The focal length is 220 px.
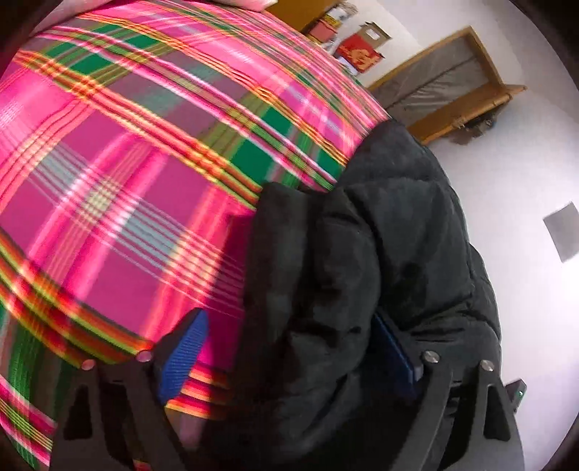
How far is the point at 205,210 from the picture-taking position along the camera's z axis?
12.5 cm

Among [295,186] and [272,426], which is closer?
[272,426]

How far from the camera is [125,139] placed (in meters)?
0.101

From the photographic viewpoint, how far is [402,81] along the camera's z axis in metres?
1.860

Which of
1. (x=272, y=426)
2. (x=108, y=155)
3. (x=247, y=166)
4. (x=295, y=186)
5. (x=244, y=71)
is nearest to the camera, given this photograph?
(x=272, y=426)

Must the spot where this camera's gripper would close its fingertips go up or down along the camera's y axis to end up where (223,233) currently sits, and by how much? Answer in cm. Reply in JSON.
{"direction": "up", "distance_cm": 4.4}

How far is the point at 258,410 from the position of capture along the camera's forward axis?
77mm

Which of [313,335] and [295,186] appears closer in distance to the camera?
[313,335]

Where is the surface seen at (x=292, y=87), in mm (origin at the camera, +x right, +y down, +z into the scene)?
(9, -237, 266)

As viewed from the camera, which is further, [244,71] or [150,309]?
[244,71]

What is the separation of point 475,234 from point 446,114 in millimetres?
1470

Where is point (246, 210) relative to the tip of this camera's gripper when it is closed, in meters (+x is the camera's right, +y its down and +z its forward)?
(-0.026, -0.060, 0.014)

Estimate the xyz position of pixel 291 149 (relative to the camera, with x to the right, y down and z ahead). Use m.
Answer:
(0.005, -0.095, 0.200)

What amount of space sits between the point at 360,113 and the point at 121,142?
0.542m

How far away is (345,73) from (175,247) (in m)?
0.940

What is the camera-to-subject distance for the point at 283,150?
0.191 meters

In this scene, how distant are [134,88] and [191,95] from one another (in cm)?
5.3

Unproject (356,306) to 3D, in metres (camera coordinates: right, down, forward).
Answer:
(0.029, 0.024, 0.088)

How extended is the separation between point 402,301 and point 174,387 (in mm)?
112

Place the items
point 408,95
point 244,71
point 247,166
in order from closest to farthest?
1. point 247,166
2. point 244,71
3. point 408,95

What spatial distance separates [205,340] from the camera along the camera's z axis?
9.9cm

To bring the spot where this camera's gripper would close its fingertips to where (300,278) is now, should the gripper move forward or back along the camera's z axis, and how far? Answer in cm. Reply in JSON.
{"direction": "back", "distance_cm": 3.0}

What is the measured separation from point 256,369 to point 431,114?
3232mm

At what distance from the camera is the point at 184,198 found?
0.119 meters

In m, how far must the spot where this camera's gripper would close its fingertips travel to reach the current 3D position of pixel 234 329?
0.034

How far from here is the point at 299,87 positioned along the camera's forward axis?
0.280 m

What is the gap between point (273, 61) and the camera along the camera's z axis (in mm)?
273
